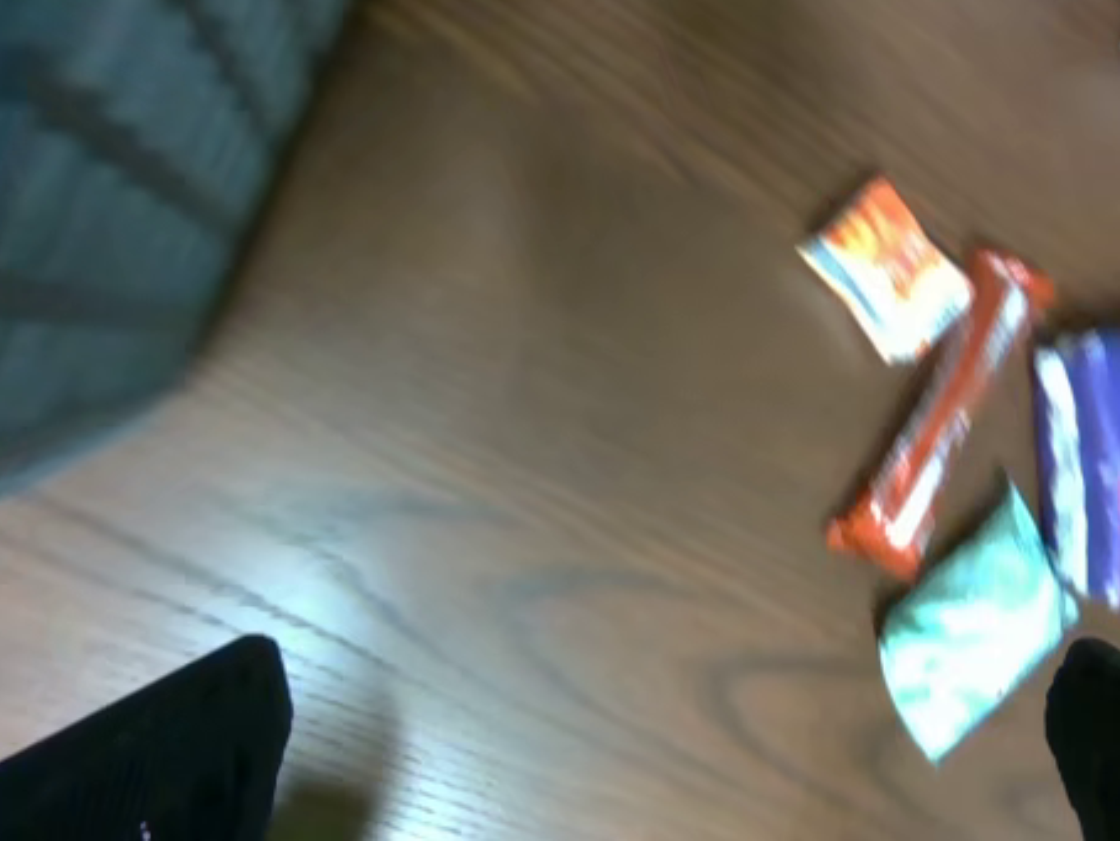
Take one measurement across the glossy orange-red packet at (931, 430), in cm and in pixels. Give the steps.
Physical size ≈ 17.5 cm
Endpoints: (868, 558), (1017, 260)
Size in pixels = √((1017 - 868)² + (558 - 260)²) = 333 px
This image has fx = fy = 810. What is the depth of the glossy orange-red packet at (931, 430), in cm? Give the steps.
Depth = focal length · physical size / size in pixels = 810 · 17.5 / 333 = 42.6 cm
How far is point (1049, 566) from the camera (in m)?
0.427
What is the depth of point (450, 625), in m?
0.366
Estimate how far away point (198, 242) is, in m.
0.264
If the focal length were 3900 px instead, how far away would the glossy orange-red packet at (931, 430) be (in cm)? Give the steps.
Depth = focal length · physical size / size in pixels = 3900 · 17.5 / 333 = 205.0 cm
